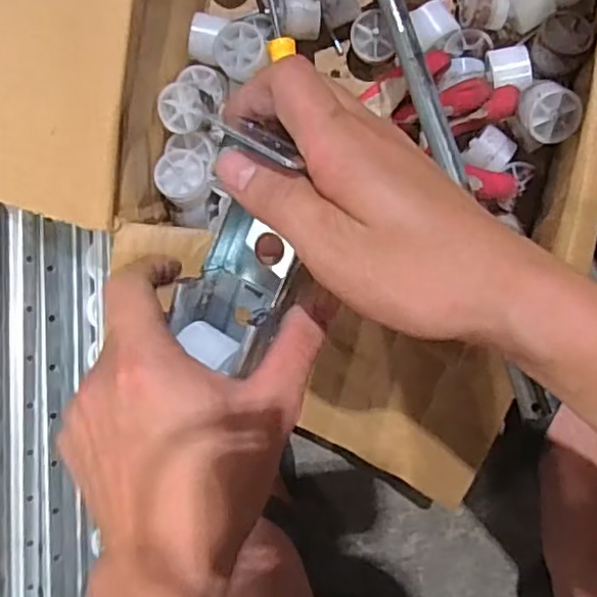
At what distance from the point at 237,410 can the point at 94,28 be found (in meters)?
0.234

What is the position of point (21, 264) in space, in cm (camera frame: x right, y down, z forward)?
(-19.4, -2.5, 46.8)

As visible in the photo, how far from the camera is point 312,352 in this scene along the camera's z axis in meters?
0.287

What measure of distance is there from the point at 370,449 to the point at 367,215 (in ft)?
0.863

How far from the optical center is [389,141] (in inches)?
9.36

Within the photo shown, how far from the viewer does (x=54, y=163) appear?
0.386 metres

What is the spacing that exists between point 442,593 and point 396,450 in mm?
164

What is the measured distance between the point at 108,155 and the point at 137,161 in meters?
0.042

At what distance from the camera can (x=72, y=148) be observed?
1.243ft

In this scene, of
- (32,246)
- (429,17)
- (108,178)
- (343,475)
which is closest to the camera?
(108,178)

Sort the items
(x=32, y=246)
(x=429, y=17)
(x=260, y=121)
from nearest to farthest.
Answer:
(x=260, y=121)
(x=429, y=17)
(x=32, y=246)

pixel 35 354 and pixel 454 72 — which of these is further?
pixel 35 354

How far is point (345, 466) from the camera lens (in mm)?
523

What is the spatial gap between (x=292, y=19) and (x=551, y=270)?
0.897ft

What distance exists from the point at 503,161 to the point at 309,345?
226 mm

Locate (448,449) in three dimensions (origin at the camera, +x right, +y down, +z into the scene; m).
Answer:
(0.095, 0.094, 0.416)

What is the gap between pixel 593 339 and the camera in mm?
214

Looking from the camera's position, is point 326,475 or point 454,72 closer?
point 454,72

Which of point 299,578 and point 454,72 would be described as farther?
point 299,578

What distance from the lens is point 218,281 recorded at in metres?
0.327

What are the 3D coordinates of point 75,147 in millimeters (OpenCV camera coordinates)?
(-129, -88, 377)

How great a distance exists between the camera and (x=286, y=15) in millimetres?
413

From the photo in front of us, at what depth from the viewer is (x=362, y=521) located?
527mm
